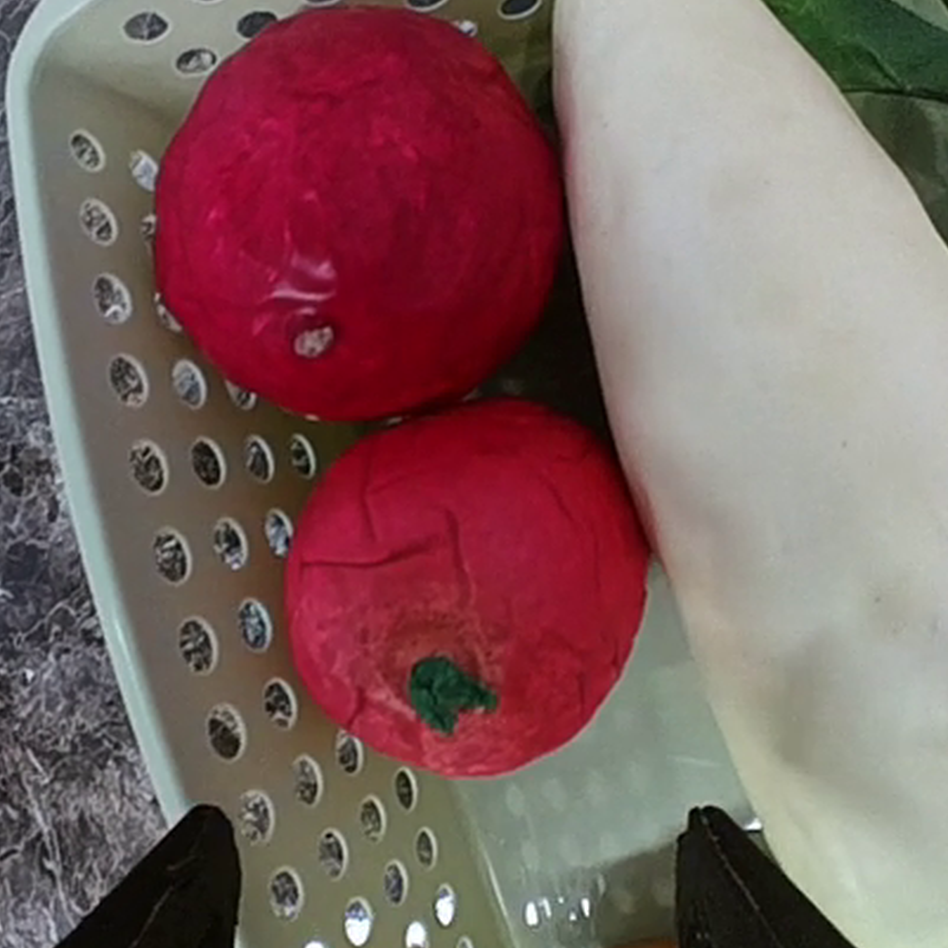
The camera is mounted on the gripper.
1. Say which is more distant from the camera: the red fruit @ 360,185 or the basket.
The basket.
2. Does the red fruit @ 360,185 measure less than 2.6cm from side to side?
No.
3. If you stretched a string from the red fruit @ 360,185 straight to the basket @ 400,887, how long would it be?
Around 13.2cm.
